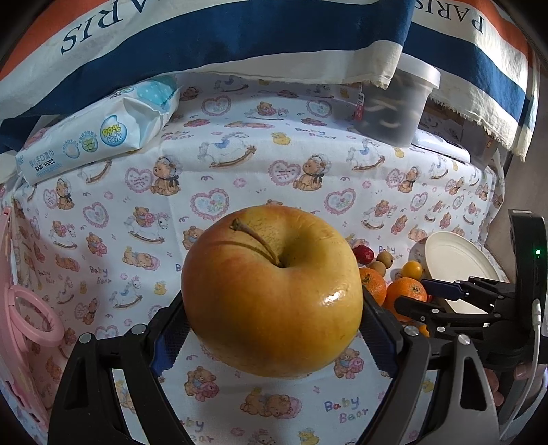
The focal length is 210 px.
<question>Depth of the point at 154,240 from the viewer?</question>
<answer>The depth is 19.8 centimetres.</answer>
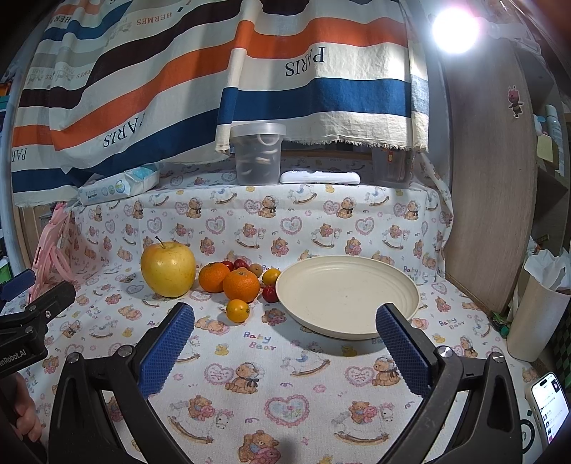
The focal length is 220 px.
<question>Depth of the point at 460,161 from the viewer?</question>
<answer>The depth is 29.4 centimetres.</answer>
